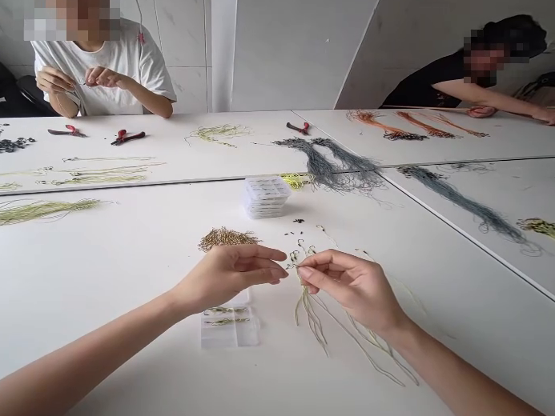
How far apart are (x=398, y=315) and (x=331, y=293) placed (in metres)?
0.068

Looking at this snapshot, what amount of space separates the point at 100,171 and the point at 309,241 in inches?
19.79

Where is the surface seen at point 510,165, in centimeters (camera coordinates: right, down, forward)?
(66.2, -15.7, 89.7)

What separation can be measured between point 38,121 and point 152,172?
1.955 ft

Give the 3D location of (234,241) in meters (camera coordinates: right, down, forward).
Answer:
(-0.076, 0.077, 0.427)

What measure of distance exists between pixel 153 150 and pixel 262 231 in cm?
45.0

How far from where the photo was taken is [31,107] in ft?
3.539

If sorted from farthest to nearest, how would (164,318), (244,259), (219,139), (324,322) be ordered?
(219,139), (324,322), (244,259), (164,318)

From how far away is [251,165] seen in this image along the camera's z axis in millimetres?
647

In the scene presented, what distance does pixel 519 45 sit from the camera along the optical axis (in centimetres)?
129.1

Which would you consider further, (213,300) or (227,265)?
(227,265)

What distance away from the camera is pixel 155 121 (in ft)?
2.780

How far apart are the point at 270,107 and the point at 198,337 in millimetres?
1080

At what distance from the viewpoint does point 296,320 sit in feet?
1.069

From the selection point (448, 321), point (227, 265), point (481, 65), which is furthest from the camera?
point (481, 65)

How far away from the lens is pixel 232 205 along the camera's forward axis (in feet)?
1.623

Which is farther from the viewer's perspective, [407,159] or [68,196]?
[407,159]

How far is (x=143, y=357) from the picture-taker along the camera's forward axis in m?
0.246

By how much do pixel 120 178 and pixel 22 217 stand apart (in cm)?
20.4

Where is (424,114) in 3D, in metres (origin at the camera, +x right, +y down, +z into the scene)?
(0.605, -0.519, 1.267)

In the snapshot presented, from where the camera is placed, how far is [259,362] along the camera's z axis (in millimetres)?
270

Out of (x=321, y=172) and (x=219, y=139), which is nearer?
(x=321, y=172)

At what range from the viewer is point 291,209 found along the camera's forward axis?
536 millimetres
